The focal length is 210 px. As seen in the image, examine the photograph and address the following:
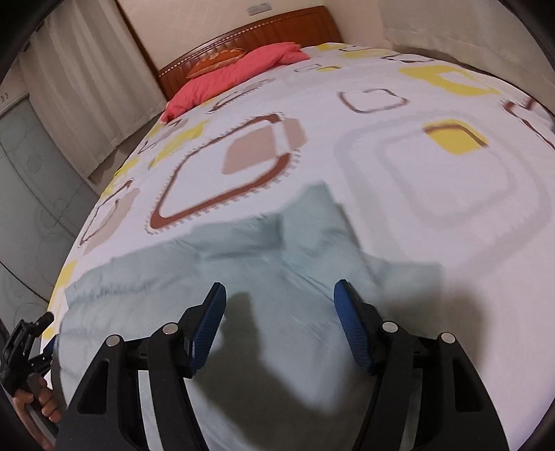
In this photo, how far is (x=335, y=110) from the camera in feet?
1.006

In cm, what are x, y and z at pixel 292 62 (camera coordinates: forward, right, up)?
(81.5, 5.8, 86.1)

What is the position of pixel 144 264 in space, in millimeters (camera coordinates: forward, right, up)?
(229, -173, -39)

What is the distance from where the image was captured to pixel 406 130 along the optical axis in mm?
219

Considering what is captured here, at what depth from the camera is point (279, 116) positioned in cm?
36.0

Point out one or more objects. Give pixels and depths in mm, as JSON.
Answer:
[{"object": "pale green garment", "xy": [215, 263], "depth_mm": 193}, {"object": "bed", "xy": [433, 194], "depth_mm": 155}]

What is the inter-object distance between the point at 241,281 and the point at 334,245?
0.080 metres

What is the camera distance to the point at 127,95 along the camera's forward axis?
3.645 ft

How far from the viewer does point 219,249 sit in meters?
0.198

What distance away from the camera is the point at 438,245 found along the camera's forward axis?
13.0 cm

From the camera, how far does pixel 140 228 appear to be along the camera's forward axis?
0.982 feet

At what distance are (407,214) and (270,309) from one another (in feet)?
0.439

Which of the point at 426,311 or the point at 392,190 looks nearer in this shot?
the point at 426,311

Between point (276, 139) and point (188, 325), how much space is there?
29.2cm

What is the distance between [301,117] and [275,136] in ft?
0.217

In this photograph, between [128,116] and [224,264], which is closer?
[224,264]

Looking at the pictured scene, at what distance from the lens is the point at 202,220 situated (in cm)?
24.3

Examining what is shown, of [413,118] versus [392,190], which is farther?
[413,118]
